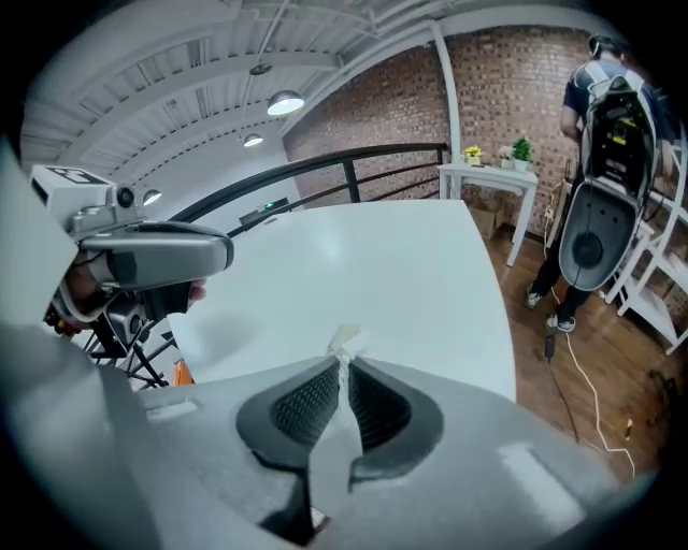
In this image, the depth of the table seen at (367,279) is roughly 222 mm.
In this image, the depth of the surface at (476,183) is roughly 995 mm.
In this image, the depth of the surface at (366,164) is roughly 2599 mm.
In this image, the depth of the surface at (230,173) is roughly 3678 mm.
In this image, the depth of the surface at (247,360) is roughly 159 mm.
